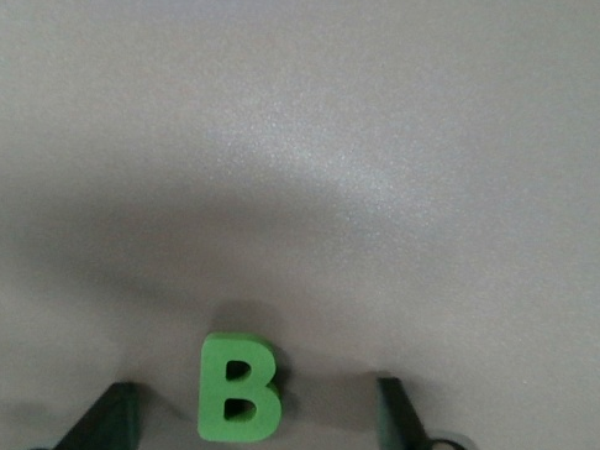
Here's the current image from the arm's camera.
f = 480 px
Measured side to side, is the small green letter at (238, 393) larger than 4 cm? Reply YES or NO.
NO
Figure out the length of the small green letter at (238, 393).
3.2 cm
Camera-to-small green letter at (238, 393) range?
13.9 cm
